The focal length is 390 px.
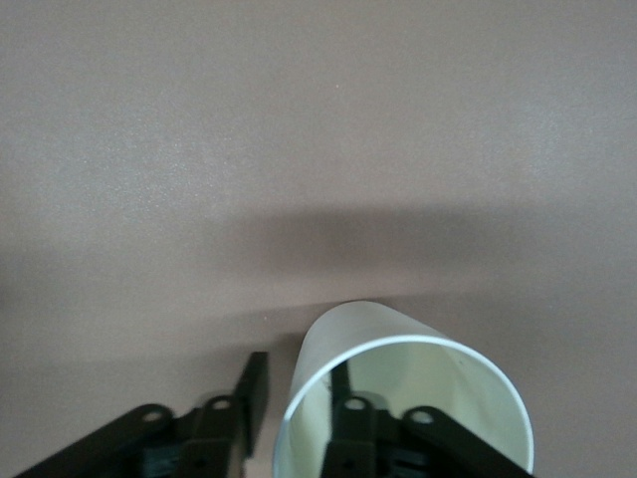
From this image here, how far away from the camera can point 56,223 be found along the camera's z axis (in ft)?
0.58

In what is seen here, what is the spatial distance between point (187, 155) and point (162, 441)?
120 mm

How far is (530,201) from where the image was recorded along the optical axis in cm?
19.2

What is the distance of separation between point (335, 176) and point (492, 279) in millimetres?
95

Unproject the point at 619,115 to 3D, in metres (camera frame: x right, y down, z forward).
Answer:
(0.149, -0.064, 0.192)

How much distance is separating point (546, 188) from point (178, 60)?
0.615ft

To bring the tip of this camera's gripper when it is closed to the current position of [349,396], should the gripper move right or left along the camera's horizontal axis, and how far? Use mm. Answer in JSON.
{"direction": "right", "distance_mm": 20}

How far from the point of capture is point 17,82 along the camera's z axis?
0.556 ft

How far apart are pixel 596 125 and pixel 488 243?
0.262ft

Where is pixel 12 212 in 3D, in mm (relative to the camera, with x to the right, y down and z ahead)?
(-141, -14, 174)

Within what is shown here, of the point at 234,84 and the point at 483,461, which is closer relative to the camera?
the point at 483,461

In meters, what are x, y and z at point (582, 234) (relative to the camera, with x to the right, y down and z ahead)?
(0.134, -0.005, 0.196)

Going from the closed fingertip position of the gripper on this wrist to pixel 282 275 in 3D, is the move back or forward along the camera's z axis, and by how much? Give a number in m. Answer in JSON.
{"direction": "forward", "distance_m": 0.022}

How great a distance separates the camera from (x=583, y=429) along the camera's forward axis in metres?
0.21

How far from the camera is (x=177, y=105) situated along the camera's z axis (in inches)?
6.91

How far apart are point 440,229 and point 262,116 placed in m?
0.10

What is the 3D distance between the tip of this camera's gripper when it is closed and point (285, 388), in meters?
0.03

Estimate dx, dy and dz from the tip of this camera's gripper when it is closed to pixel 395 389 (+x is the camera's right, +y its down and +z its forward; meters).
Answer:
(0.047, 0.011, 0.028)

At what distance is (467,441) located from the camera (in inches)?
3.98

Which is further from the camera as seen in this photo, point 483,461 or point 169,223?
point 169,223

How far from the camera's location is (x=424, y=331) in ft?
0.41

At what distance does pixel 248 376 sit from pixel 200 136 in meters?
0.11

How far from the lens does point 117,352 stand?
0.603 feet

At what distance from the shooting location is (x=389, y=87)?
18.2 centimetres
